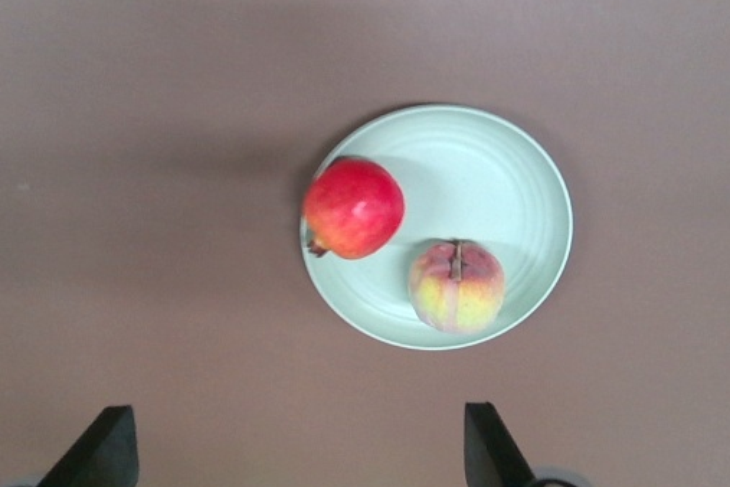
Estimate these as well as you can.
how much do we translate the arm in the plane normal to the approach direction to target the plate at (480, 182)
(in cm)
Adjust 13.4 cm to the right and 4.7 cm up.

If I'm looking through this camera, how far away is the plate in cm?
It's roughly 46.9 cm from the lens.

